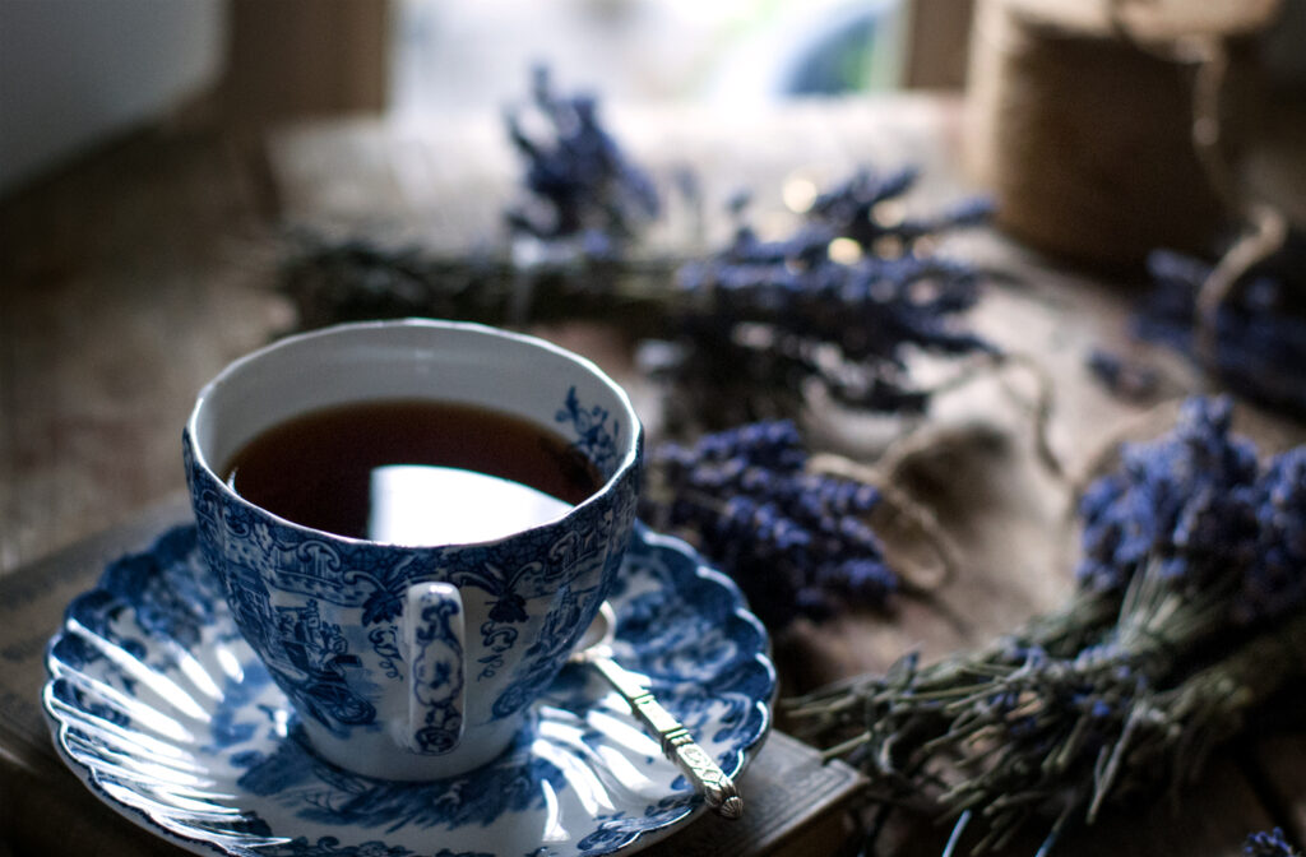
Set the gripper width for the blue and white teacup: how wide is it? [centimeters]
approx. 9.0 cm
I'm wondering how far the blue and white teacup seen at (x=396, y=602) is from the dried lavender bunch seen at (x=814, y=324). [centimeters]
approx. 24.2 cm
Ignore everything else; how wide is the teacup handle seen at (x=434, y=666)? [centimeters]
approx. 1.0 cm
